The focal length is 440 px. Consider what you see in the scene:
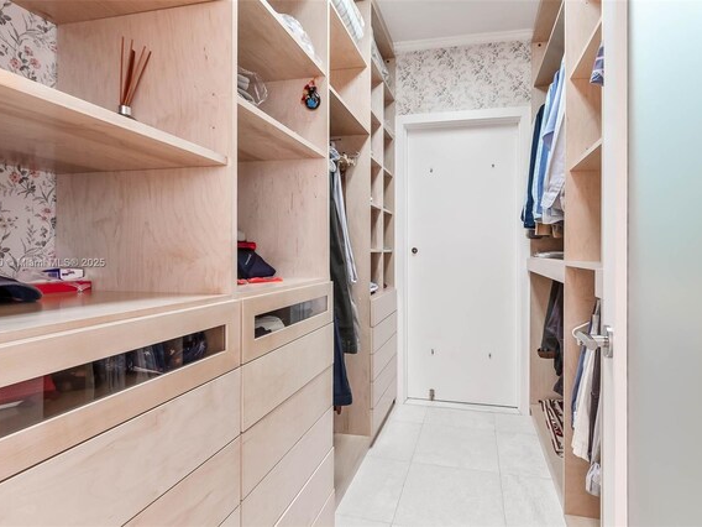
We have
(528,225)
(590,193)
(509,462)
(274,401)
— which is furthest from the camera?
(528,225)

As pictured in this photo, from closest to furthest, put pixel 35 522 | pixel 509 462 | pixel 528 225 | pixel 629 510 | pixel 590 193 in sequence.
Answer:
pixel 35 522
pixel 629 510
pixel 590 193
pixel 509 462
pixel 528 225

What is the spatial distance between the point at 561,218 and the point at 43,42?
207 centimetres

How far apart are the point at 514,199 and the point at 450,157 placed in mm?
531

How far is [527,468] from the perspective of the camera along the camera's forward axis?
2184 mm

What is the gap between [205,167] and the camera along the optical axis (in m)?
0.97

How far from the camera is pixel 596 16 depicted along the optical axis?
161 centimetres

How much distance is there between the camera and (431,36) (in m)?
2.93

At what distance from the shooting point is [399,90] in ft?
10.2

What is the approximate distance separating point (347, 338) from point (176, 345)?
1166mm

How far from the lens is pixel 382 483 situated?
2.05 m

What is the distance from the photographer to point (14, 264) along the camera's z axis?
0.93m

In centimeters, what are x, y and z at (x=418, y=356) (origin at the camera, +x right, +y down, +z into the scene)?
(49, 68, 321)

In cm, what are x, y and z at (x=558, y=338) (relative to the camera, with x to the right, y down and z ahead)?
(116, 42, 247)

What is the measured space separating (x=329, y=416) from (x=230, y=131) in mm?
1031

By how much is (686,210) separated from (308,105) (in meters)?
1.15

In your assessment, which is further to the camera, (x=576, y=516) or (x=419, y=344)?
(x=419, y=344)

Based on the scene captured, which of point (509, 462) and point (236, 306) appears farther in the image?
point (509, 462)

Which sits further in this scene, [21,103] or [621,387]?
[621,387]

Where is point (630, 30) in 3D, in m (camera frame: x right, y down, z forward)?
(0.56, -0.46, 0.88)

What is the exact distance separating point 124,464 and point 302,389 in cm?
69

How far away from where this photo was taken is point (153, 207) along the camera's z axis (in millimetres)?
1002

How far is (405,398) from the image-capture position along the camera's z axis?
318cm
